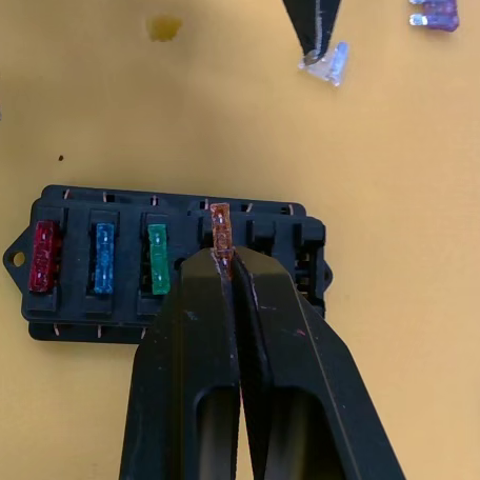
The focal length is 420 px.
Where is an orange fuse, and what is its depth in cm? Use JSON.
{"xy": [219, 224], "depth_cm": 11.3}
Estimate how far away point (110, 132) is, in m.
0.151
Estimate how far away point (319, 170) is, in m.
0.160
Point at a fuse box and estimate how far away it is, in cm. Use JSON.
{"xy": [131, 261], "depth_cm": 12.3}
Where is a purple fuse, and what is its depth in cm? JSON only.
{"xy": [437, 7], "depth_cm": 17.2}
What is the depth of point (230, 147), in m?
0.156
